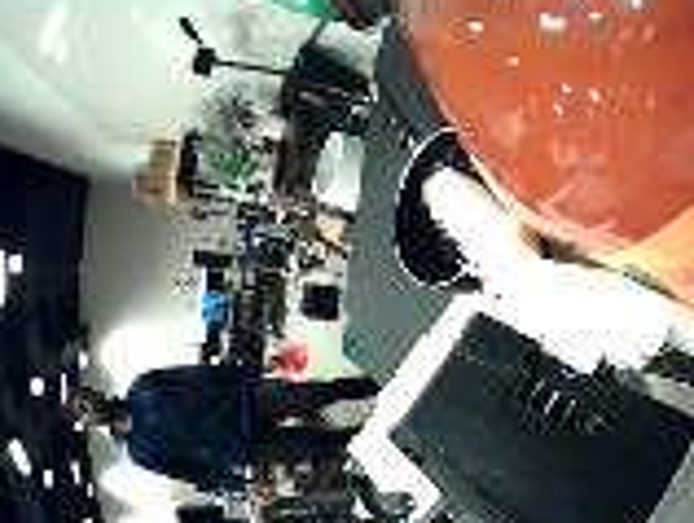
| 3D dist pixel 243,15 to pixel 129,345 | 626 cm. |
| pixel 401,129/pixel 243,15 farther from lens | Pixel 243,15. |
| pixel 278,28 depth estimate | 93 cm. |
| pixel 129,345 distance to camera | 537 cm. |
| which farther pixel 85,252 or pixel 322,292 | Pixel 85,252. |
